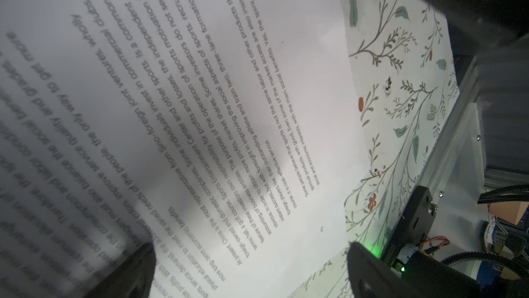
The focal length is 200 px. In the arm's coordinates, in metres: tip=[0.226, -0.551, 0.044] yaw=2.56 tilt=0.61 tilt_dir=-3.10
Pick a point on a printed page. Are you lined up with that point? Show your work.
Printed page: pixel (166, 125)
Where the gripper would land if it went straight down: (226, 228)
Gap right in the image: about -0.031 m
Gap up in the image: about 0.058 m
Image right, in the arm's axes = (cos(yaw), sin(yaw)) = (cos(2.56), sin(2.56)) = (-0.836, 0.549)
Image up, in the arm's axes = (-sin(yaw), cos(yaw)) = (-0.549, -0.836)
Move = gap right * image right + gap up * image up = -0.031 * (-0.836, 0.549) + 0.058 * (-0.549, -0.836) = (-0.006, -0.066) m
Goal = tip + move = (0.226, -0.551) + (-0.006, -0.066) = (0.220, -0.617) m
Length of the move = sqrt((-0.006)^2 + (-0.066)^2) = 0.066 m
Lined up (within 0.02 m)? 0.066 >= 0.02, so no
